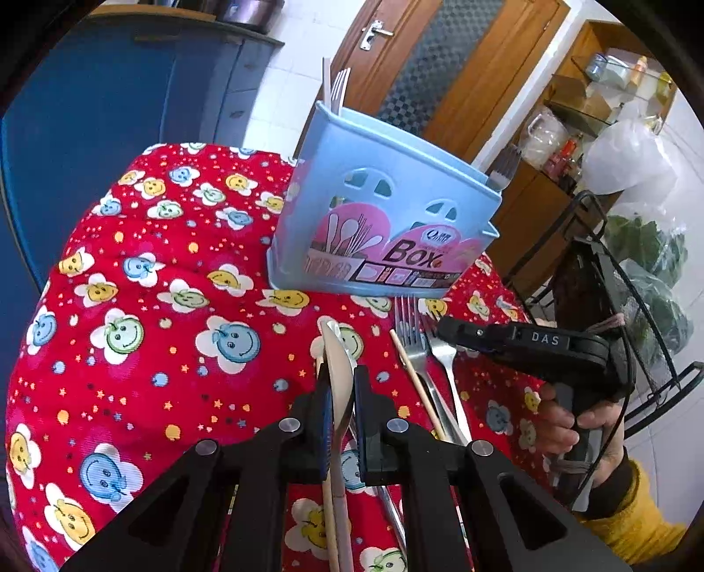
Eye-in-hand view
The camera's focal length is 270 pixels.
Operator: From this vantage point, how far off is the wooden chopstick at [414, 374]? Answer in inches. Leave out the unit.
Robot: 7.7
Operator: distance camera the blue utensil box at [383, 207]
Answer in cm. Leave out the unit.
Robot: 16.5
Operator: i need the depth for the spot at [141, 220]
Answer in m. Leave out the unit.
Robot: 0.183
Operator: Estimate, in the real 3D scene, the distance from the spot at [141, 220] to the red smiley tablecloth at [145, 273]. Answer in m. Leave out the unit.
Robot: 0.060
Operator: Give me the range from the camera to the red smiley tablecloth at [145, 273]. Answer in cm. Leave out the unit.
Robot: 16.7
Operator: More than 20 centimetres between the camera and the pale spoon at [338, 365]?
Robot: Nope.
